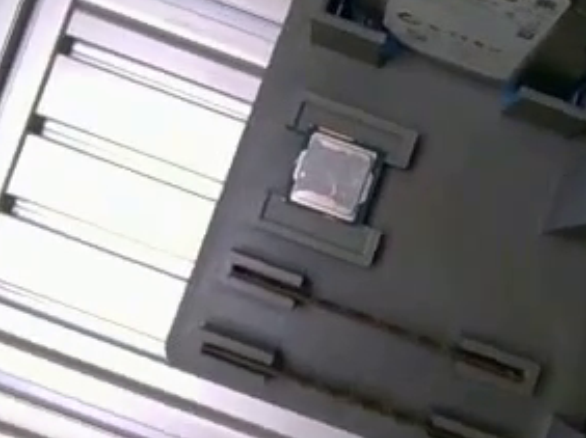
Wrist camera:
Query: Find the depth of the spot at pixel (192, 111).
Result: 384 mm
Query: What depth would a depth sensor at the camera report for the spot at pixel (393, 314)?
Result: 367 mm
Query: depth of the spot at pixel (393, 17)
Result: 337 mm
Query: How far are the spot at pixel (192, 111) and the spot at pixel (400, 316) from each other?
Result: 134 mm
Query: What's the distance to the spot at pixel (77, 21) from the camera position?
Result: 388 mm
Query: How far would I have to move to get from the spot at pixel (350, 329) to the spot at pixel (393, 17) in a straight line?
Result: 135 mm
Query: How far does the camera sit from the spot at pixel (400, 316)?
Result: 367 mm
